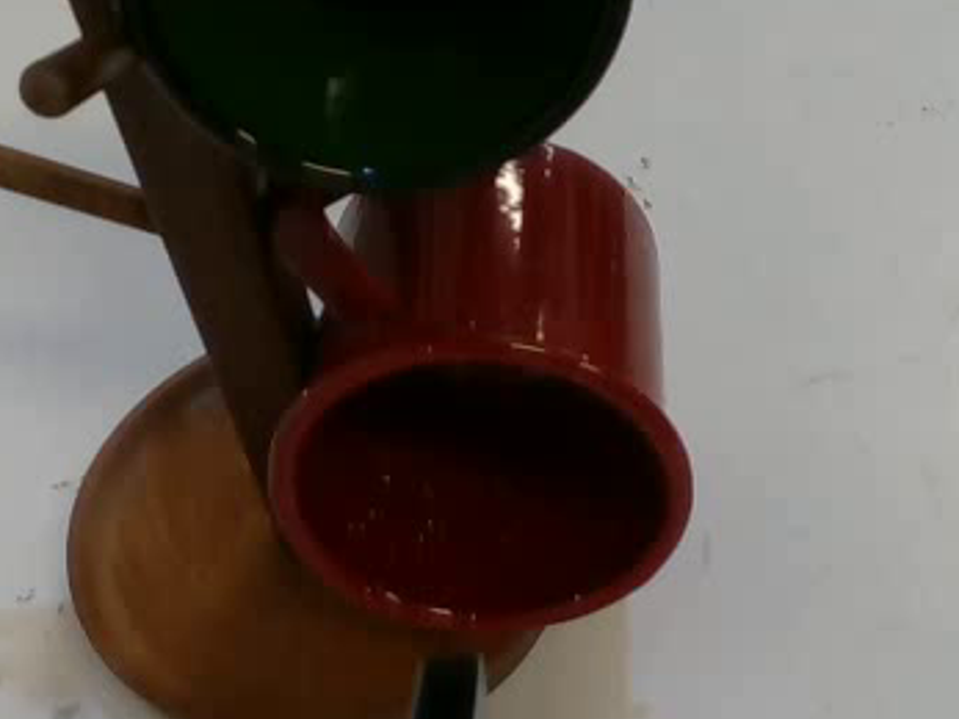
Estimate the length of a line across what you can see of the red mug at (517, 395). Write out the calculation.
True size: about 8.8 cm
Edges: (276, 435), (658, 373)
Size in the image = sqrt((658 - 276)^2 + (435 - 373)^2) = 387 px
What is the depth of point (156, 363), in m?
0.551
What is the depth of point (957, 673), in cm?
44.6
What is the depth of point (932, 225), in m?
0.550
